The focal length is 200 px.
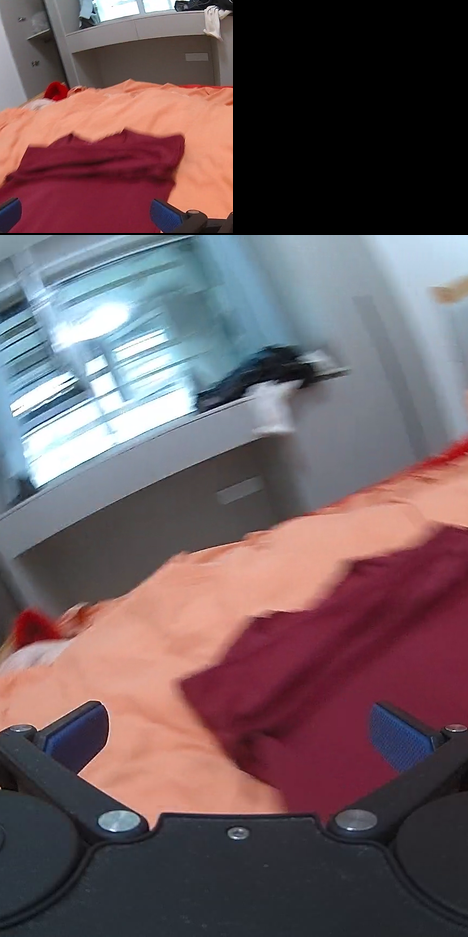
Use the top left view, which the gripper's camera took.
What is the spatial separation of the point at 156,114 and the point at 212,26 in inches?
48.59

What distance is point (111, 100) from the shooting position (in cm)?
76.9

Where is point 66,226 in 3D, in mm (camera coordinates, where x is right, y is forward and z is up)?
(-71, 260, -163)

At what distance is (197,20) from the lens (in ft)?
4.69

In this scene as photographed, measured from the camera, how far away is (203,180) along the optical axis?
0.31 m

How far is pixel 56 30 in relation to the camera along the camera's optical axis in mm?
1730

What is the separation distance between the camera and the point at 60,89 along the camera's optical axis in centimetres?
137.3

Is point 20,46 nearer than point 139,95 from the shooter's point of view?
No

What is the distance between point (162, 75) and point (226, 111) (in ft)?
5.89

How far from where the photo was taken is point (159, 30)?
1589mm

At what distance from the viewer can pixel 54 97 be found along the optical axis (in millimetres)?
1376

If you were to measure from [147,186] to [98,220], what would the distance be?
101 millimetres

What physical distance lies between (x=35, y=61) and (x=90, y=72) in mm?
663

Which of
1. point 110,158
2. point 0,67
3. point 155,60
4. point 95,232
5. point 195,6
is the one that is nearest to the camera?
point 95,232

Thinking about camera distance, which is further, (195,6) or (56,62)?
(56,62)

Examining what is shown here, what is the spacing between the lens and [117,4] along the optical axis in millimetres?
2281

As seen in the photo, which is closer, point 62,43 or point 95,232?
point 95,232

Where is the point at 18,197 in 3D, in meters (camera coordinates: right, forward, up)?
(-0.198, 0.352, -0.161)

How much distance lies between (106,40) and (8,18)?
111.6 cm

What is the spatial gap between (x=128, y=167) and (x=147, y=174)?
4.7 cm

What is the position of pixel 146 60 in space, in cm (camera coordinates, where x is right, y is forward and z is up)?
(35.9, 226.3, 64.8)

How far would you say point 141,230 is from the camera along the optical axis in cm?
23.1

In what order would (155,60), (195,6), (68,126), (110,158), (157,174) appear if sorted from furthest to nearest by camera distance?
(155,60)
(195,6)
(68,126)
(110,158)
(157,174)
